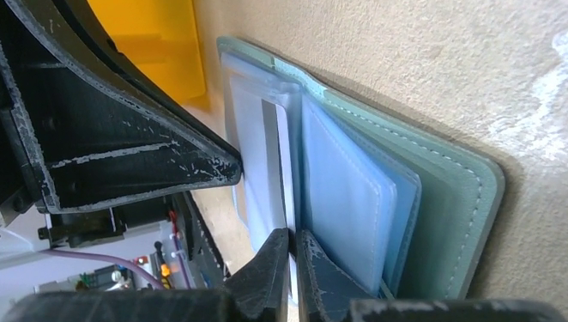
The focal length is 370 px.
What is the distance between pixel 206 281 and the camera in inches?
16.21

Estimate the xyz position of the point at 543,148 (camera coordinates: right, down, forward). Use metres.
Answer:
(0.045, -0.002, 0.063)

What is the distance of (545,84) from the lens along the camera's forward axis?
6.1 cm

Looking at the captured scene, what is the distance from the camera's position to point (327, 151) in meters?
0.127

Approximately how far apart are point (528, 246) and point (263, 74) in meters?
0.119

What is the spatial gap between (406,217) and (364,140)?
2.8cm

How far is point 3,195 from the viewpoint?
0.147 m

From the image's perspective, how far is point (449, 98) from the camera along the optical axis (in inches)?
3.12

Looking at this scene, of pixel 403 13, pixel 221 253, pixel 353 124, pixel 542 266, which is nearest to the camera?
pixel 542 266

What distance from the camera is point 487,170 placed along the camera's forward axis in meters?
0.070

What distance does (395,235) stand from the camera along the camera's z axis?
0.319ft

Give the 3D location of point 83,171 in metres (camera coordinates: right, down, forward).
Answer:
(-0.090, 0.005, 0.170)

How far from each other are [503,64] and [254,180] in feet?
0.405

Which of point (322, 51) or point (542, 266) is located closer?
point (542, 266)

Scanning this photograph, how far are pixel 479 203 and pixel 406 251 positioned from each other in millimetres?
29

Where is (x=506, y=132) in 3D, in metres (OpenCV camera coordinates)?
(0.042, -0.005, 0.068)

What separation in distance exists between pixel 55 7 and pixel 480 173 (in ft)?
0.520

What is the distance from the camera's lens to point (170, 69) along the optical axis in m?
0.247

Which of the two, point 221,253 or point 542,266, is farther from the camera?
point 221,253

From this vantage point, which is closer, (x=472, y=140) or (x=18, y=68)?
(x=472, y=140)

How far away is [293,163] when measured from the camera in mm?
146

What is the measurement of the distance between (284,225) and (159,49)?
147 mm

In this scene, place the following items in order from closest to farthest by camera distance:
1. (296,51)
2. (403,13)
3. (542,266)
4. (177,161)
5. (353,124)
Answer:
(542,266) < (403,13) < (353,124) < (296,51) < (177,161)
